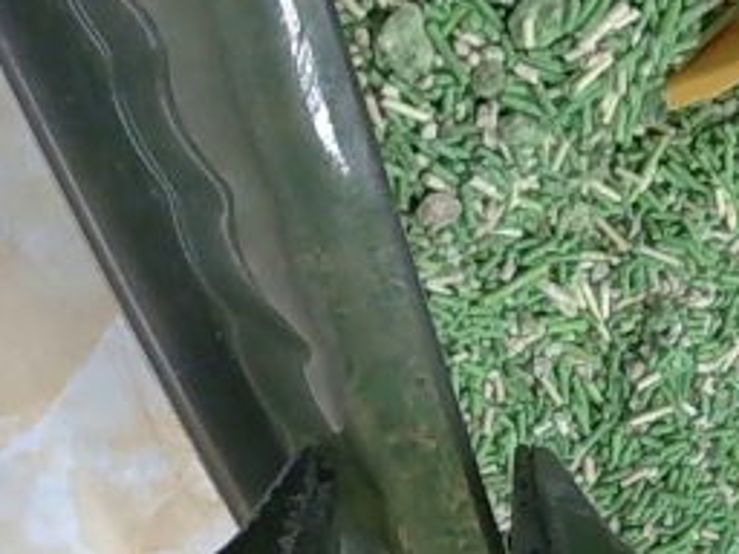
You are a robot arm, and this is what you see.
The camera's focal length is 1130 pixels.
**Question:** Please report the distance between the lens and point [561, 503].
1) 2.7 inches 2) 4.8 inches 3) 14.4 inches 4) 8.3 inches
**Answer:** 2

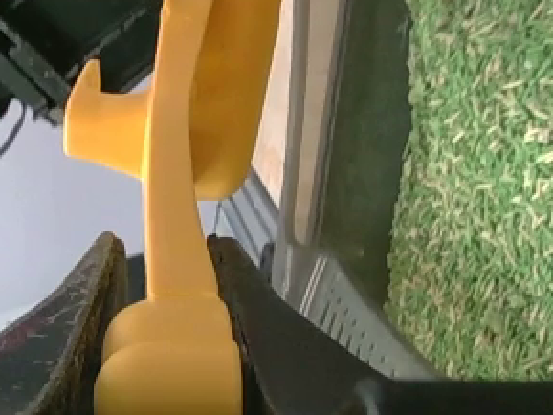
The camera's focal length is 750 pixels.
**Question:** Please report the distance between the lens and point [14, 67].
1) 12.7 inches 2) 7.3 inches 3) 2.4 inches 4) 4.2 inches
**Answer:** 1

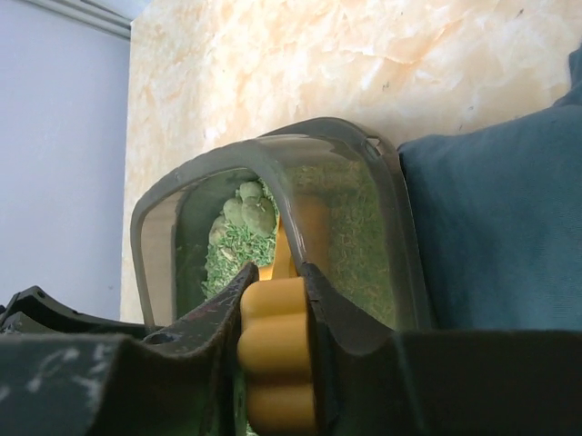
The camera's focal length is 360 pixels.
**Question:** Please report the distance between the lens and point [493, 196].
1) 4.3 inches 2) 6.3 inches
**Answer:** 2

